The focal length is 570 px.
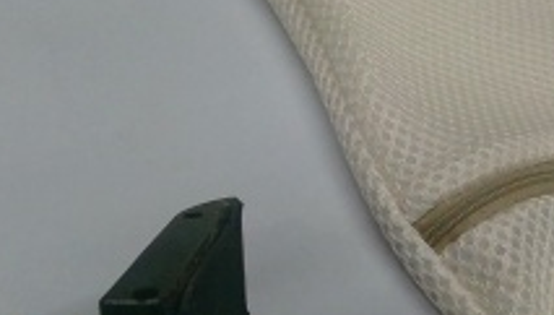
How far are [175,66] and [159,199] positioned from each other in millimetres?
49

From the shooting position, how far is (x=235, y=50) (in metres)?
0.192

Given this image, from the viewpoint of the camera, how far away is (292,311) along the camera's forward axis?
0.459 feet

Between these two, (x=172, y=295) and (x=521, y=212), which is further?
(x=521, y=212)

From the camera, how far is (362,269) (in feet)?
0.481

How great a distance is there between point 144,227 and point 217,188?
0.072 ft

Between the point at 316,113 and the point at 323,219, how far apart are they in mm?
38

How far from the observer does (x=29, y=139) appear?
0.172 meters

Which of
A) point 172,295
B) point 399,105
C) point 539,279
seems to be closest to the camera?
point 172,295

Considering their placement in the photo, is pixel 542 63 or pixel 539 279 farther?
pixel 542 63

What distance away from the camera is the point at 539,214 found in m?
0.153

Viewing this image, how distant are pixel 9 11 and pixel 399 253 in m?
0.149

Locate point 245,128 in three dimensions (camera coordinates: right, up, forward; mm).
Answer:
(-9, 8, 173)

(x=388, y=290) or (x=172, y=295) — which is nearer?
(x=172, y=295)

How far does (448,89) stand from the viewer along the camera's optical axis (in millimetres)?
185

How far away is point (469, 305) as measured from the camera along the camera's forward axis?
5.35 inches

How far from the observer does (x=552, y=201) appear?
0.156 meters

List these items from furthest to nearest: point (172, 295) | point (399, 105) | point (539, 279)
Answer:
1. point (399, 105)
2. point (539, 279)
3. point (172, 295)

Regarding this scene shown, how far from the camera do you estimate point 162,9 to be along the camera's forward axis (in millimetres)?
203

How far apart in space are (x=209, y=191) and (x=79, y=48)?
0.069 meters

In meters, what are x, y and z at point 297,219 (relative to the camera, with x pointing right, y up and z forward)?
(0.006, -0.017, 0.155)

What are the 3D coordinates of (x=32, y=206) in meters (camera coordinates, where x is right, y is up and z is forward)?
(-0.064, -0.014, 0.158)

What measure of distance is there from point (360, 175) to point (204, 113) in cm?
5.1
